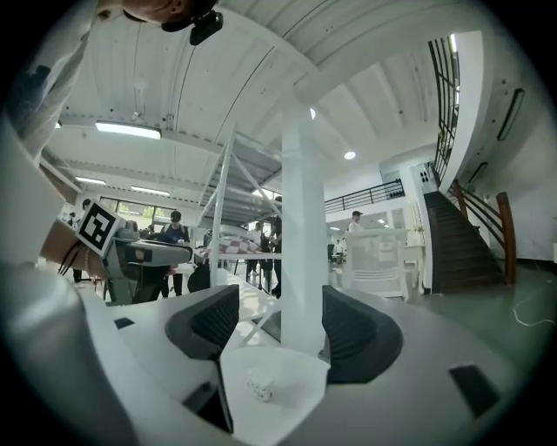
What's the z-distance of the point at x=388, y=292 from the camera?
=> It's roughly 69 centimeters from the lens.
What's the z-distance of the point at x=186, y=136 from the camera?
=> It's roughly 172 centimeters from the lens.
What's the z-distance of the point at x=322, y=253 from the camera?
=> It's roughly 83 centimeters from the lens.
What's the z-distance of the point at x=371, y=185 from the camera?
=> It's roughly 484 centimeters from the lens.
